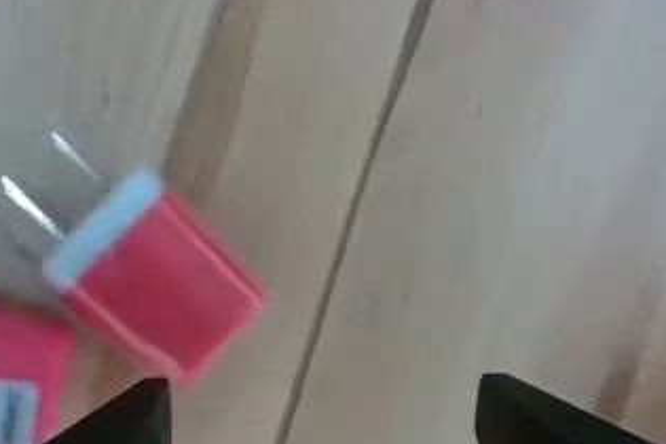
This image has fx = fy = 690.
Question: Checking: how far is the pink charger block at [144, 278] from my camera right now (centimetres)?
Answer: 13.4 cm.

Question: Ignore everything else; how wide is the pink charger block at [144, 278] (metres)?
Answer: Best guess: 0.037 m.

